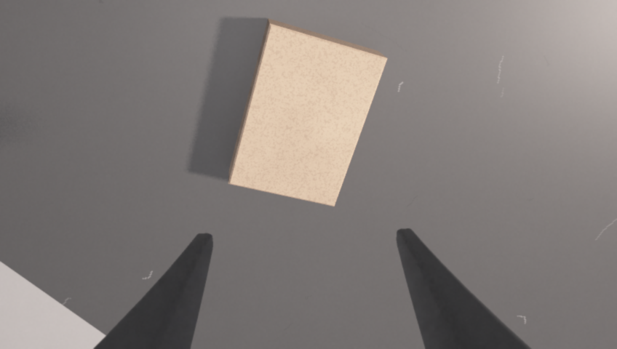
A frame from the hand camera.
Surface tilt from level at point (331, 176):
0 degrees
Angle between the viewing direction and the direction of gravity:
26 degrees
